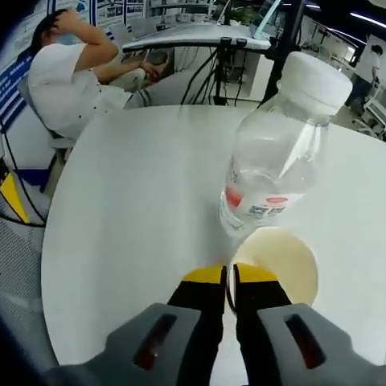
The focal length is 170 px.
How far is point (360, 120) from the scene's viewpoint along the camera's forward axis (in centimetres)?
166.0

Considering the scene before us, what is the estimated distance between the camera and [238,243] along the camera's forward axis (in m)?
0.178

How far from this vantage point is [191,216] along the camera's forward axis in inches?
7.72

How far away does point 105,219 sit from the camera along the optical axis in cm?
19.7

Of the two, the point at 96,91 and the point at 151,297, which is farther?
the point at 96,91

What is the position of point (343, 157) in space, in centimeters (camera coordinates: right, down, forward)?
(30.4, -7.4, 24.3)

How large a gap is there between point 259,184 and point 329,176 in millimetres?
236

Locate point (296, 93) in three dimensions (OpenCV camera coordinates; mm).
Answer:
(40, -41, 51)

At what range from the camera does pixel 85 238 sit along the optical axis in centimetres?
18.4

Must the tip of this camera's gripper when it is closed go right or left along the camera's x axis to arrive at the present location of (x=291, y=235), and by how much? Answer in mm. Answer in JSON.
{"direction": "right", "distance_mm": 33}

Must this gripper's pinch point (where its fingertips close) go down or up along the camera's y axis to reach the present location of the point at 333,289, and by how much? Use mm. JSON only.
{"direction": "down", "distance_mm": 77}

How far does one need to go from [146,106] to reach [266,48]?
1.418 feet

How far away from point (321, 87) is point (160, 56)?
194.4 cm

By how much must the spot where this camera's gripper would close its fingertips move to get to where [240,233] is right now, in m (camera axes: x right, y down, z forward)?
(0.013, -0.010, 0.042)

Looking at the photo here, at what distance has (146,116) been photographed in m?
0.295

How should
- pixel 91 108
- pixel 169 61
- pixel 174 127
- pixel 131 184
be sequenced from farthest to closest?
pixel 169 61 > pixel 91 108 > pixel 174 127 > pixel 131 184

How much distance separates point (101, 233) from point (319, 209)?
29.6 cm

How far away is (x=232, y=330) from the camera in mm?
130

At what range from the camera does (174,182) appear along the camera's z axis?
22.0 centimetres

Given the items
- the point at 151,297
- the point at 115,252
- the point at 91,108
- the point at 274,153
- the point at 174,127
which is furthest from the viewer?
the point at 91,108

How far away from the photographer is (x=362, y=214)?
0.587 feet

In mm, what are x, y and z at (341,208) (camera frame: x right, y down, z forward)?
(229, 27, 189)

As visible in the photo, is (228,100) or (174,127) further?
(228,100)

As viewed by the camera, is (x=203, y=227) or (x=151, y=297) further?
(x=203, y=227)

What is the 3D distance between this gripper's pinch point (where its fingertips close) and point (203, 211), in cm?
8.4

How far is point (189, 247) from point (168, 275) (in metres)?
0.040

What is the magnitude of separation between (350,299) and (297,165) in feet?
0.760
